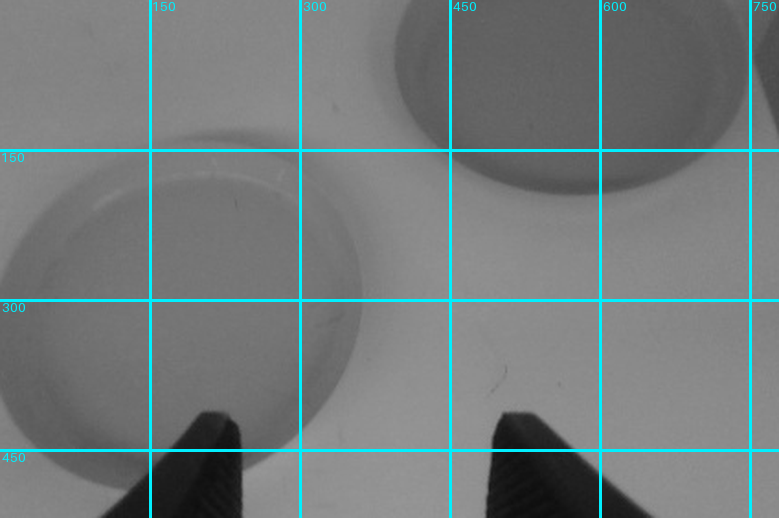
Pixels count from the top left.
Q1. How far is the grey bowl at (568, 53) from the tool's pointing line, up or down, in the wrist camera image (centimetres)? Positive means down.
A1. -1.0

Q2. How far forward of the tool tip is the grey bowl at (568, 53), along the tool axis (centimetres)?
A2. 37.7

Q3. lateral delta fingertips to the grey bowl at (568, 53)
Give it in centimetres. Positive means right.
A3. 13.1

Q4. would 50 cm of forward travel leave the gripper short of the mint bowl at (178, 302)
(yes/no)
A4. No.

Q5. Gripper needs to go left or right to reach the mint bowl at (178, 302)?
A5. left

